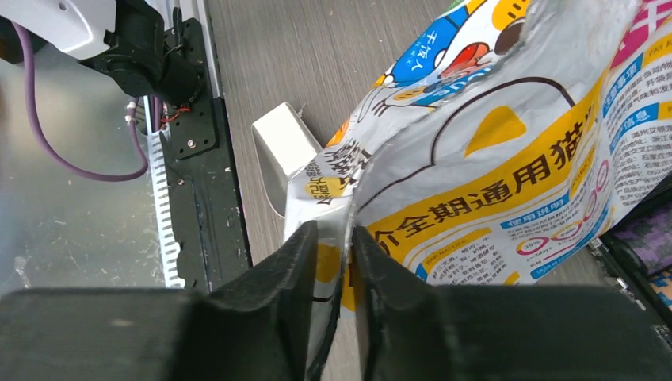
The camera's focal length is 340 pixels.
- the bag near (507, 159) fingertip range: 0.084 meters
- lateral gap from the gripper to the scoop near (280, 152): 0.063 meters to the left
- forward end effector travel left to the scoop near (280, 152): 0.201 meters
